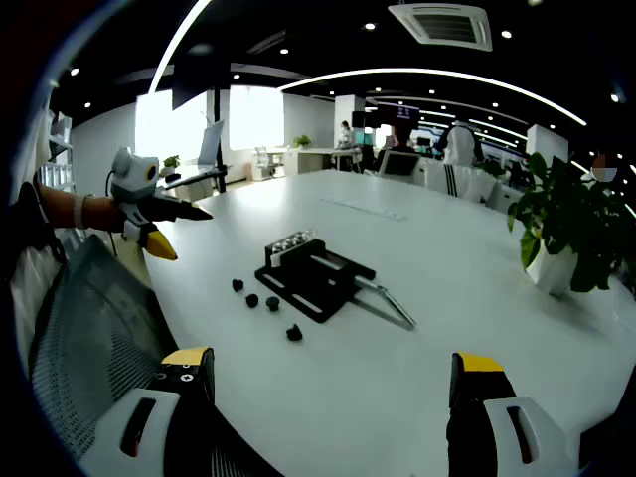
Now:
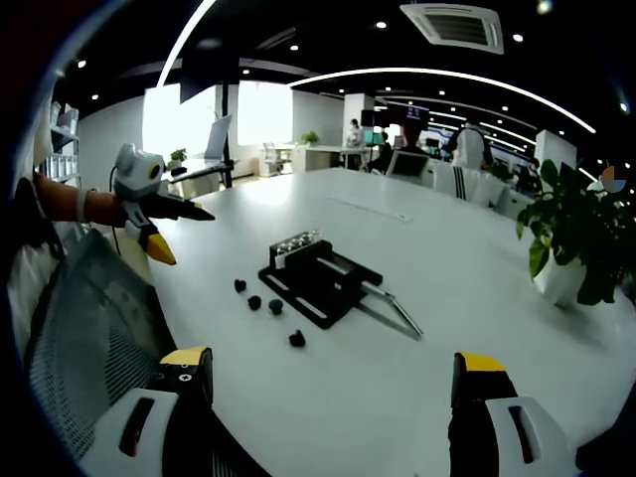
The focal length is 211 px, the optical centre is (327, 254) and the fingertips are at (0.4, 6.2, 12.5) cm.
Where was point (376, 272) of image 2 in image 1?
[368, 268]
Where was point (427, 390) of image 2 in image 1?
[424, 380]
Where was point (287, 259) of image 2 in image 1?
[282, 258]
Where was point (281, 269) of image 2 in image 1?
[277, 268]
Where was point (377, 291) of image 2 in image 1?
[369, 285]
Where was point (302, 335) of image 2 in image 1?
[298, 330]
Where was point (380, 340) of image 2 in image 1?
[374, 332]
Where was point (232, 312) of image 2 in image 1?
[230, 311]
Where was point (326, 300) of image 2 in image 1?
[321, 296]
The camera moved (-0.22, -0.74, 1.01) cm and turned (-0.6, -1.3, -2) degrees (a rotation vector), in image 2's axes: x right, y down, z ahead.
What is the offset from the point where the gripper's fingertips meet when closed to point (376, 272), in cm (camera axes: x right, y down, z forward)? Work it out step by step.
Same point in image 1: (368, 268)
Lens distortion: small
Corrected for the turn = (368, 268) rotated by (0.6, 1.3, 2) degrees = (372, 267)
Disparity in y = 267 − 272 = -5 px, too small to triangulate
Estimated depth ≈ 33.7 cm
Right of the camera = (x − centre x) × depth ÷ focal length = (376 − 327) × 33.7 ÷ 211 = 7.8 cm
Down from the camera = (y − centre y) × depth ÷ focal length = (272 − 254) × 33.7 ÷ 211 = 2.9 cm
Offset = (right, down, depth) − fingertips = (7.8, 2.9, 33.7) − (0.4, 6.2, 12.5) = (7.4, -3.3, 21.2) cm
Would closing now pinch that exact spot? no
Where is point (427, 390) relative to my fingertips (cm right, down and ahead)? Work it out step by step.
Same point in image 1: (424, 380)
Lens distortion: too large to triangulate
Estimated depth ≈ 17.0 cm
Right of the camera ≈ 10.5 cm
Down from the camera ≈ 14.3 cm
Offset = (right, down, depth) − fingertips = (10.5, 14.3, 17.0) − (0.4, 6.2, 12.5) = (10.1, 8.1, 4.5) cm
Would closing now pinch that exact spot? no
